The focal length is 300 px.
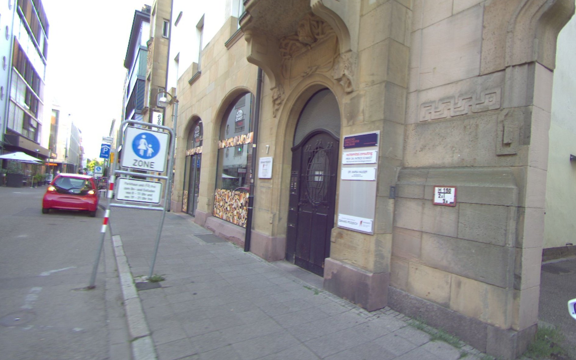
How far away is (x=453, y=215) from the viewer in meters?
3.03

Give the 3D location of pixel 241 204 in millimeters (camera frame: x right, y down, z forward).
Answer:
(-1135, 582, 7332)

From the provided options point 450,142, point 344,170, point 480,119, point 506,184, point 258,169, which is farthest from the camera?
point 258,169

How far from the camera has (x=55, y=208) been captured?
11.6 m

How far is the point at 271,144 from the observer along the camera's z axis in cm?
582

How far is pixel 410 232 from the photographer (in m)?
3.43

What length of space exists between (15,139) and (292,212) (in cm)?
3839

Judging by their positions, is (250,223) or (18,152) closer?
(250,223)

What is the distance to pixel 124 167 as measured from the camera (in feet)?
14.3

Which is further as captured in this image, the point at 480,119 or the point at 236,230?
the point at 236,230

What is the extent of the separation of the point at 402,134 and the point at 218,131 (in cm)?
661

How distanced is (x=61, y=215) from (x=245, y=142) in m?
7.66

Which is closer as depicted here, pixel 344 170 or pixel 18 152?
pixel 344 170

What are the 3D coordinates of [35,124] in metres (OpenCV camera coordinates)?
(-36.97, -7.79, 44.45)

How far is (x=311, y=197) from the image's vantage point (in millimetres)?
6258

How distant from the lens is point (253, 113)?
6279 millimetres

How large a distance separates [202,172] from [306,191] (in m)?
4.71

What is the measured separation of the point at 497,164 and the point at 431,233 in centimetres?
89

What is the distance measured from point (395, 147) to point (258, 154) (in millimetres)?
3125

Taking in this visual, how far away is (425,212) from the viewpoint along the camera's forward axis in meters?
3.30

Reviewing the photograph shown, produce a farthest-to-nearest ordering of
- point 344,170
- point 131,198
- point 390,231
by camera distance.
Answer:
1. point 131,198
2. point 344,170
3. point 390,231

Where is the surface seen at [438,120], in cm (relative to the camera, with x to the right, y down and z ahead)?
(169, -64, 338)

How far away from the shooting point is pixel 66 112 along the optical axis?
261 feet
